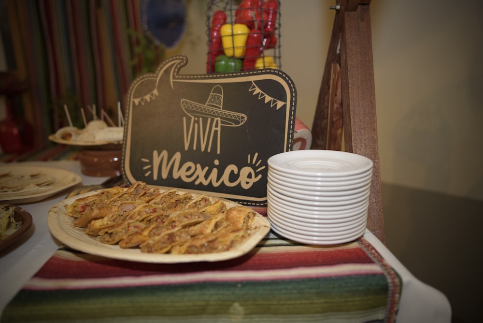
The direct distance between the wooden bowl at 100,162 and the stack of white plates at 319,195 works out to 25.1 in.
The direct distance between the plate of food at 157,226 and the chalkboard sign at 207,129 works out to 10.1 in.
The direct distance between the beige serving platter at 135,254 and point 296,39 works out to 40.6 in.
